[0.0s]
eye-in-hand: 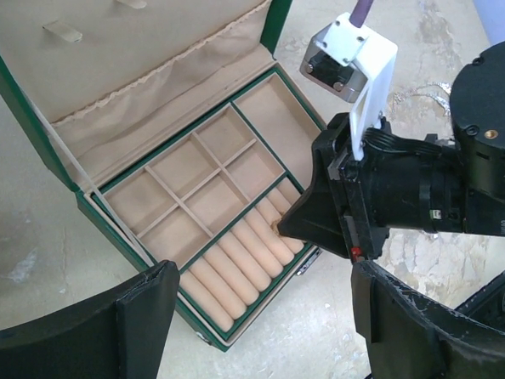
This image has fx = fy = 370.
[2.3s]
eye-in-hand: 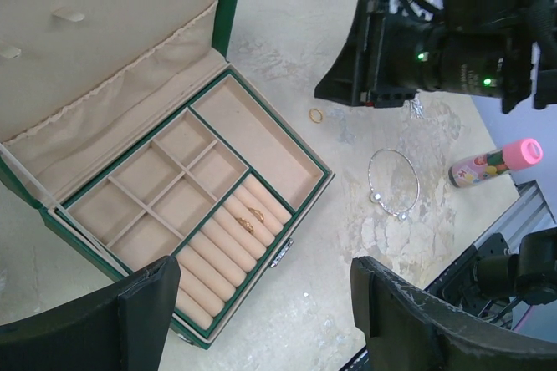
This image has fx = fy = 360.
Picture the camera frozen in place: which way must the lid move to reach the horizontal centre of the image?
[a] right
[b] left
a

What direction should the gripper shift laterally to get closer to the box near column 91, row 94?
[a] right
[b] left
b

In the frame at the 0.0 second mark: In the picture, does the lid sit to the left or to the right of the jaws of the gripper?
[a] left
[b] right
a

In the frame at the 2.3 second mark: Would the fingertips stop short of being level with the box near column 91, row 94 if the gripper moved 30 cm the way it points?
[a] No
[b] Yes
a

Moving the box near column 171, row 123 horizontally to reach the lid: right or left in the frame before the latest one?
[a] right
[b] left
b

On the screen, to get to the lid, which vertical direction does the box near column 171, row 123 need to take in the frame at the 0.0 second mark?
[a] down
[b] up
b

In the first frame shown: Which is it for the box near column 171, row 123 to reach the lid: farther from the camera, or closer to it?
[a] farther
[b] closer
b

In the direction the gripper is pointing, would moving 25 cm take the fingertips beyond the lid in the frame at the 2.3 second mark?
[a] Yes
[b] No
a

